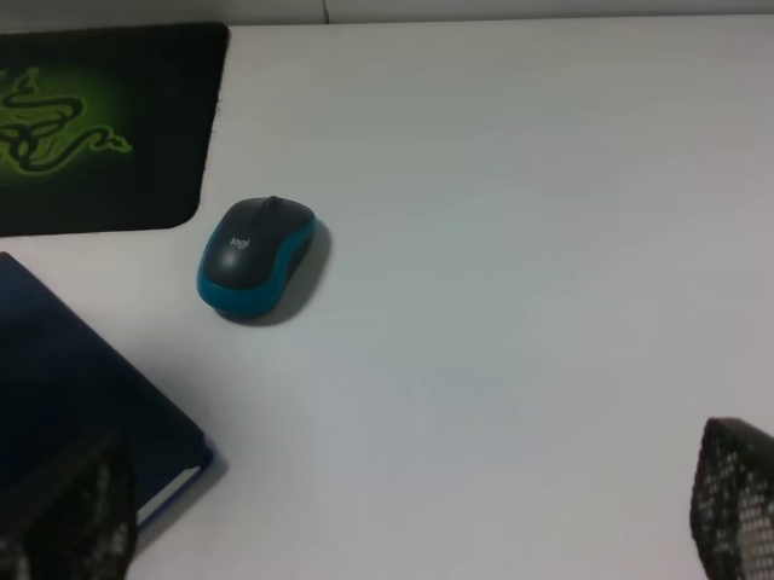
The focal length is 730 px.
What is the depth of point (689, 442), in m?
0.380
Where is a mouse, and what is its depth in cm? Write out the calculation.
Position in the image: (256, 256)
Opposite edges: (220, 312), (284, 200)
Apparent span = sqrt((284 - 220)^2 + (312 - 200)^2) = 129 px
Physical span: about 8.2 cm
Depth = focal length * physical span / apparent span = 730 * 8.2 / 129 = 46.4 cm
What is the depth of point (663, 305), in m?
0.432
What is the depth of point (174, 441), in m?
0.389
